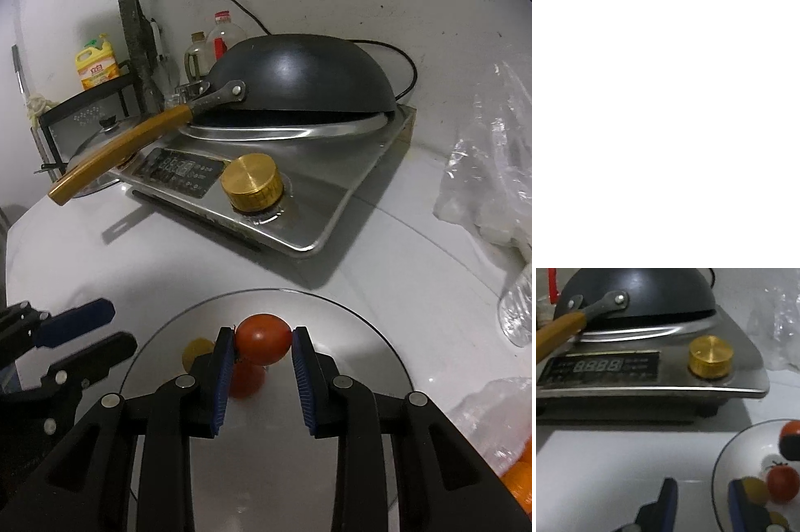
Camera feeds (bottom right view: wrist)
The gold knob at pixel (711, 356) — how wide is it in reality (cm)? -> 3.7
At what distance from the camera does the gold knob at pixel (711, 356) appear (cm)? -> 18.9
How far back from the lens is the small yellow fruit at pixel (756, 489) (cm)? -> 15.7
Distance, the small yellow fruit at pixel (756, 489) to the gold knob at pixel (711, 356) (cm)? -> 11.1
